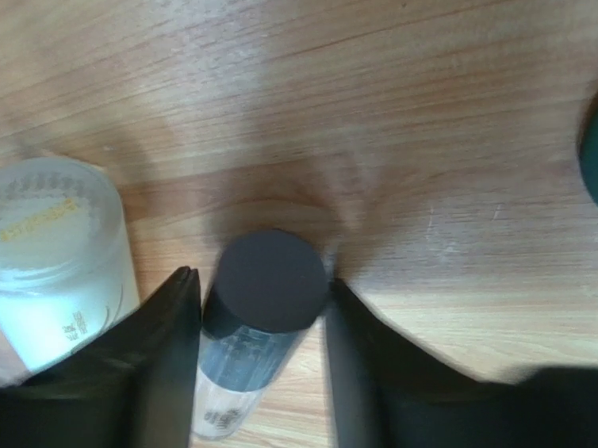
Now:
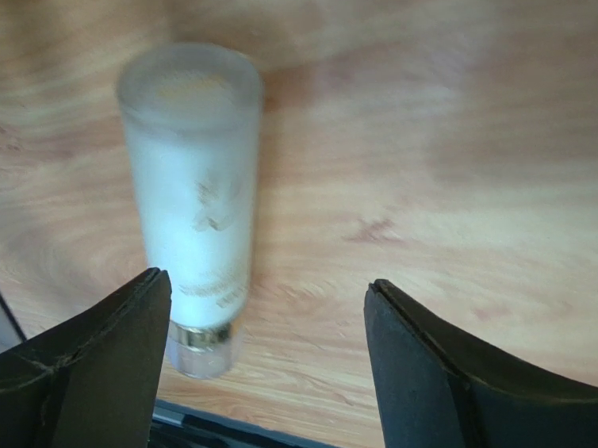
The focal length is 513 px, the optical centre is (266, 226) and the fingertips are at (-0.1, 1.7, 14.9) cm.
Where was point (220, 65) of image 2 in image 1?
[74, 186]
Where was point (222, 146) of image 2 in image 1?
[86, 287]
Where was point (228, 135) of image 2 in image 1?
[91, 276]
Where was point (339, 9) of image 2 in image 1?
[195, 133]
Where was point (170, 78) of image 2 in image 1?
[13, 212]
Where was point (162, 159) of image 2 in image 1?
[18, 313]
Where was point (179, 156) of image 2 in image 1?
[36, 308]
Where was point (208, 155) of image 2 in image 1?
[70, 300]
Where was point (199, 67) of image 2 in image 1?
[49, 192]
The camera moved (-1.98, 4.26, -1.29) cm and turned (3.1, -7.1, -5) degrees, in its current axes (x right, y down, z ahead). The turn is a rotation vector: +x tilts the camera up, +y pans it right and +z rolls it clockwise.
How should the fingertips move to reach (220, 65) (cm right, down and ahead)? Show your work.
In image 1: (74, 186)
Lens distortion: small
Corrected for the turn = (74, 186) rotated by (-3.1, 7.1, 5) degrees = (147, 202)
Shift in y = 202 - 65 = 137 px
Pixels from centre = 202 - 226 = -24 px
Depth = (focal length · move down - pixels from centre · move ahead) / shift = (513 · 4.26 - (-24) · (-1.29)) / 137 = (2185.38 - 30.96) / 137 = 2154.42 / 137 = 15.7 cm
Right of the camera = (x - centre x) · depth / focal length = (220 - 266) · 15.7 / 513 = -1.4 cm
Down from the camera = (y - centre y) · depth / focal length = (65 - 226) · 15.7 / 513 = -4.9 cm
From the fingertips = (right, down, depth) - fingertips = (-1.4, -4.9, 15.7) - (-0.1, 1.7, 14.9) = (-1.3, -6.6, 0.8) cm
Between the fingers? no
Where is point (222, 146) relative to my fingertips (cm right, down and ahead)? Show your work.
In image 1: (86, 287)
Lens distortion: small
Corrected for the turn = (86, 287) rotated by (-3.1, 7.1, 5) degrees = (148, 300)
Shift in y = 300 - 146 = 154 px
Pixels from centre = 300 - 226 = 74 px
Depth = (focal length · move down - pixels from centre · move ahead) / shift = (513 · 4.26 - 74 · (-1.29)) / 154 = (2185.38 - (-95.46)) / 154 = 2280.84 / 154 = 14.8 cm
Right of the camera = (x - centre x) · depth / focal length = (222 - 266) · 14.8 / 513 = -1.3 cm
Down from the camera = (y - centre y) · depth / focal length = (146 - 226) · 14.8 / 513 = -2.3 cm
From the fingertips = (right, down, depth) - fingertips = (-1.3, -2.3, 14.8) - (-0.1, 1.7, 14.9) = (-1.2, -4.0, -0.1) cm
Between the fingers? no
